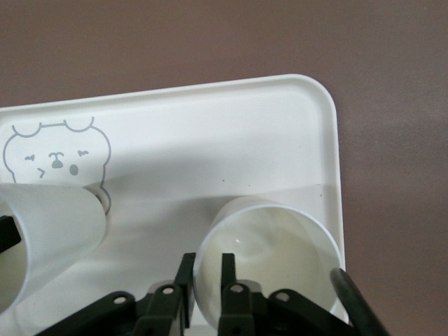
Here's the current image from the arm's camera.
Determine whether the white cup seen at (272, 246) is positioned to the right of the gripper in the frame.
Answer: yes
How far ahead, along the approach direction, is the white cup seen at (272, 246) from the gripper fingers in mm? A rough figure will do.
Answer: ~41 mm
